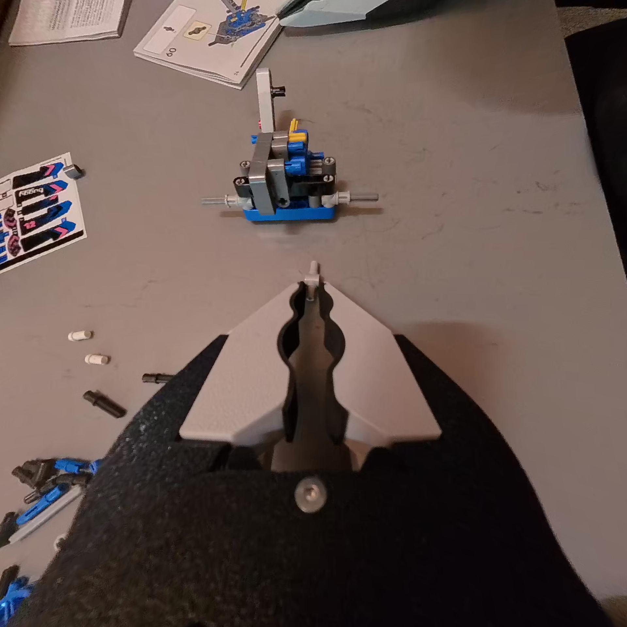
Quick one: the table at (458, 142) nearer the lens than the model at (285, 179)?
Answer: no
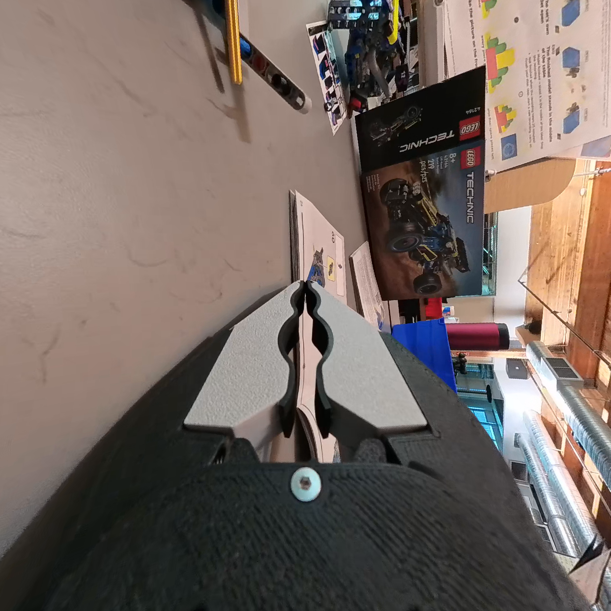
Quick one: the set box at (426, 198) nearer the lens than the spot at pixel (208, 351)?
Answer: no
